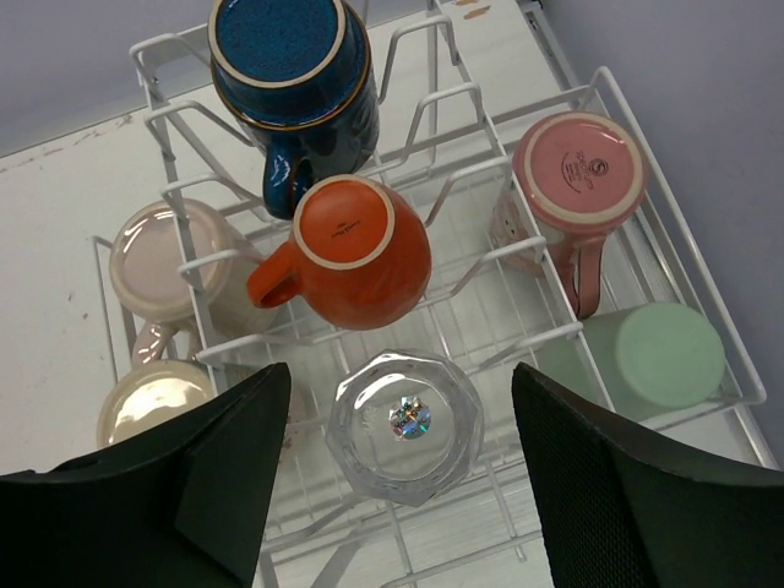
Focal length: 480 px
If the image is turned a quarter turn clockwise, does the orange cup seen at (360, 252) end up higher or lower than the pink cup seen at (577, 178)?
higher
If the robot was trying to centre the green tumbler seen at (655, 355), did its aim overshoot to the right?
no
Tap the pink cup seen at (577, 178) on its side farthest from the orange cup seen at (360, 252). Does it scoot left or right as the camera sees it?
left
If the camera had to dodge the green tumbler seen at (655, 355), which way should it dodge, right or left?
left
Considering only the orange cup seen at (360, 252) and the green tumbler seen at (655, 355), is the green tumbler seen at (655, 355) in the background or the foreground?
the background
